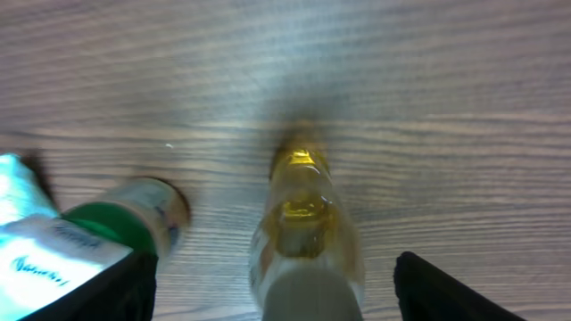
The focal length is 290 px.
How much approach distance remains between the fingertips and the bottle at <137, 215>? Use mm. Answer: 73 mm more.
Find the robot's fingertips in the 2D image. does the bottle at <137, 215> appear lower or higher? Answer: In the 2D image, the bottle at <137, 215> appears higher than the robot's fingertips.
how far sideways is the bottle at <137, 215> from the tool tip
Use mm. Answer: About 89 mm left.
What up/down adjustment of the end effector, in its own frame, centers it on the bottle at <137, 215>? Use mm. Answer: Move 33 mm down.
